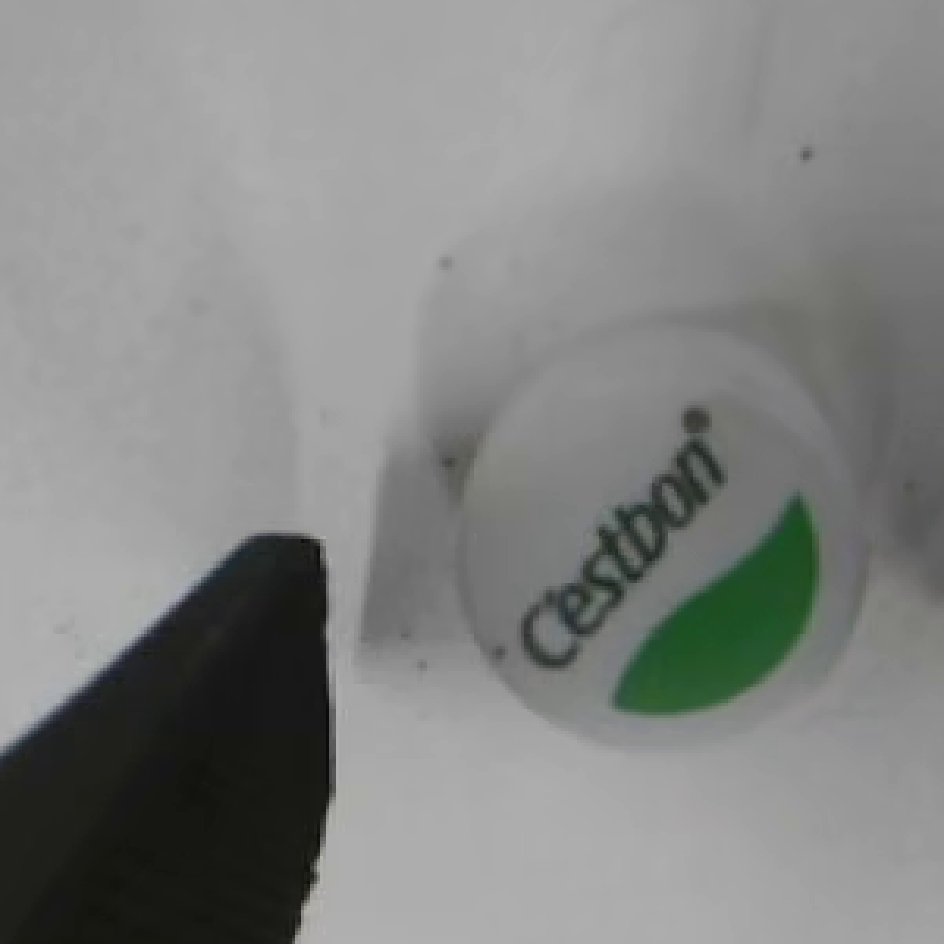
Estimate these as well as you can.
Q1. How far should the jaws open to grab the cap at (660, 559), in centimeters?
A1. 2.9cm

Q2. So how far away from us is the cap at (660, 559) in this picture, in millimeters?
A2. 107mm

